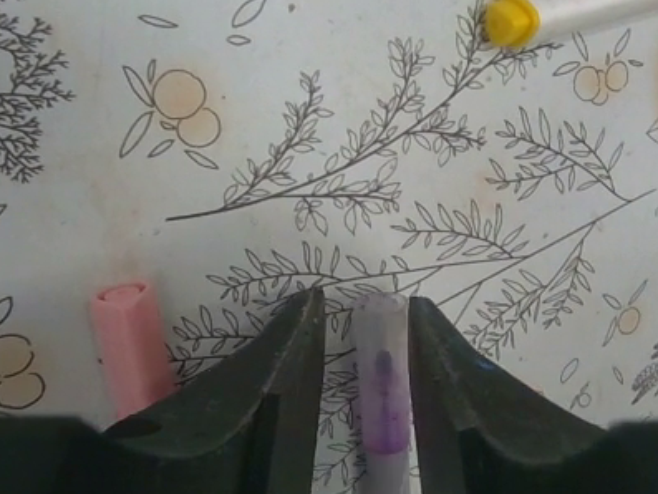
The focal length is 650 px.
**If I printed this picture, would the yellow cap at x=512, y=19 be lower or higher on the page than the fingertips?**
higher

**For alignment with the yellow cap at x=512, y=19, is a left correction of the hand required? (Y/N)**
N

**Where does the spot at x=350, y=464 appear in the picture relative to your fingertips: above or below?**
below

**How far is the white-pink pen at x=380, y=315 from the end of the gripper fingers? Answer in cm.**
1.2cm

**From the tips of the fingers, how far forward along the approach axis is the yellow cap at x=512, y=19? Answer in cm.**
4.9cm

